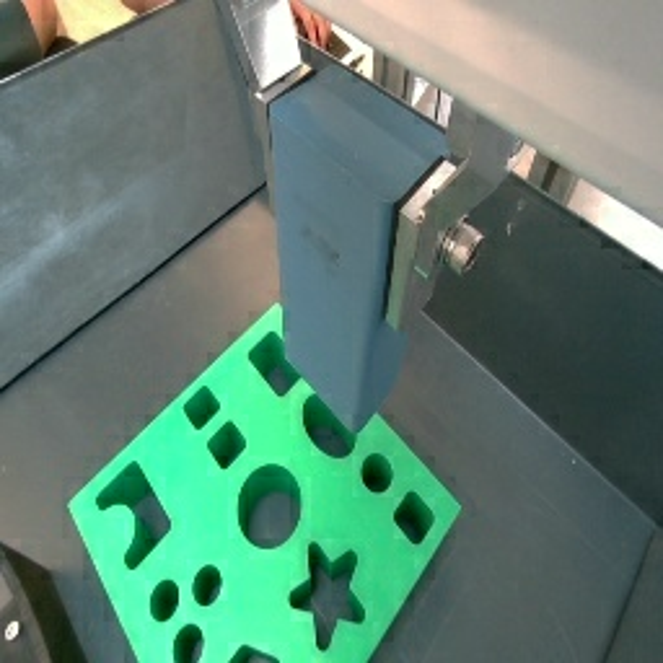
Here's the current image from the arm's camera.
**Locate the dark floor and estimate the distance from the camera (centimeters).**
(x=63, y=436), 41.0 cm

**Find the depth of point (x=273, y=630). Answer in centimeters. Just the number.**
28.8

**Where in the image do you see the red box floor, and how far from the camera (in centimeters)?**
no red box floor visible

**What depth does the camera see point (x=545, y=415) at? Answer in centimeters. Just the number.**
41.1

